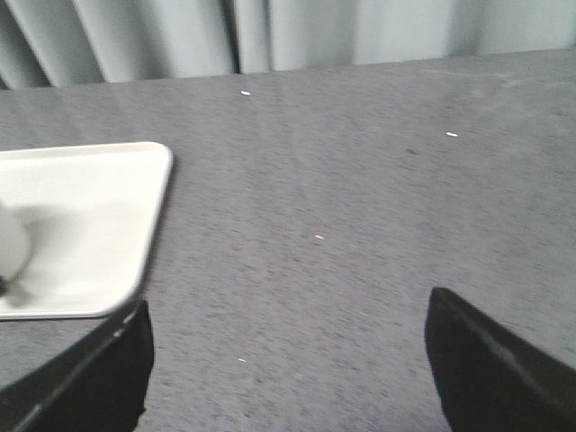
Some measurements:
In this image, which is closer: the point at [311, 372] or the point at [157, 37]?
The point at [311, 372]
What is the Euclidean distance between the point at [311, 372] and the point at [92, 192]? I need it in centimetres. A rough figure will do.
31 cm
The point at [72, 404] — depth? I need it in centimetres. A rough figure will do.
7 cm
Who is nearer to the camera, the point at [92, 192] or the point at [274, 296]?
The point at [274, 296]
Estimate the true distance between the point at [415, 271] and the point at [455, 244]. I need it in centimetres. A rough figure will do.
5 cm
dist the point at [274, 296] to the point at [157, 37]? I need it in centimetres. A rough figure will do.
43 cm
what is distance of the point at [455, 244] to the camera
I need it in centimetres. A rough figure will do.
38 cm
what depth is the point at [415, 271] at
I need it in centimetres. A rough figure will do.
37 cm
